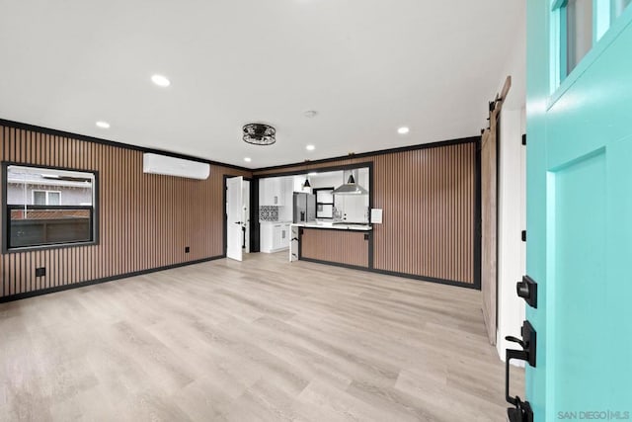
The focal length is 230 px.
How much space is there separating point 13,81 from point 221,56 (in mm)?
2093

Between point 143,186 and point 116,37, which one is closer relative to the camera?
point 116,37

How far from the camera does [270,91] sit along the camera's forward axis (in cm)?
235

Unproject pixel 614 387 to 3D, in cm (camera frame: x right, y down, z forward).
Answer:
(40, 24, 31)

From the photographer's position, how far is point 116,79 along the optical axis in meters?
2.16

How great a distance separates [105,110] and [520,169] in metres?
4.44

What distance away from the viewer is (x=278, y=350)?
6.99ft

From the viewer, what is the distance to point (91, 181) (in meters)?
3.85

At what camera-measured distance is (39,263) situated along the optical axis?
133 inches

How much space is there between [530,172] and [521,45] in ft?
4.86

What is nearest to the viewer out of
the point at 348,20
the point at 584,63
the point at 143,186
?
the point at 584,63

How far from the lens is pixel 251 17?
149 centimetres

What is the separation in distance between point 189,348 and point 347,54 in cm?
290

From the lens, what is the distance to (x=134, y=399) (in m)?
1.59

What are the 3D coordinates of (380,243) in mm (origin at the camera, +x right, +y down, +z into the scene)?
(1303, 656, 4676)

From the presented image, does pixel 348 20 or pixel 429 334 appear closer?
pixel 348 20

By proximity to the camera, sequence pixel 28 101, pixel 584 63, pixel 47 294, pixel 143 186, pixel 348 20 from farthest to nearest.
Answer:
pixel 143 186
pixel 47 294
pixel 28 101
pixel 348 20
pixel 584 63

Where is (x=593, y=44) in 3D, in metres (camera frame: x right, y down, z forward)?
(0.45, -0.27, 0.38)

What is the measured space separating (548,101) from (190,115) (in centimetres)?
335

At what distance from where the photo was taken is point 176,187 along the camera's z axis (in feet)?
16.4

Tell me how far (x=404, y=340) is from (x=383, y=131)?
2.80m

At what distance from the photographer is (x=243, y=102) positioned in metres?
2.58

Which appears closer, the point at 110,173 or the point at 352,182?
the point at 110,173
